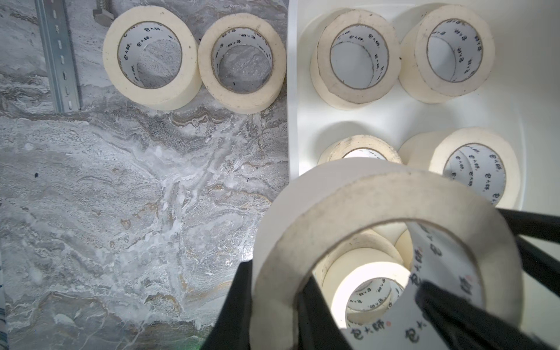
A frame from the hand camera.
- At what distance from the camera does point (140, 139) appear? Round it.
- About 28 centimeters
- Give an estimate of the distance between point (117, 192) and point (103, 327). Round it.
- About 18 centimeters
- Please identify which of point (442, 227) and point (446, 82) is nearest the camera.
- Point (442, 227)
- How much distance separates the camera from point (439, 38)? Round it.
- About 30 centimeters
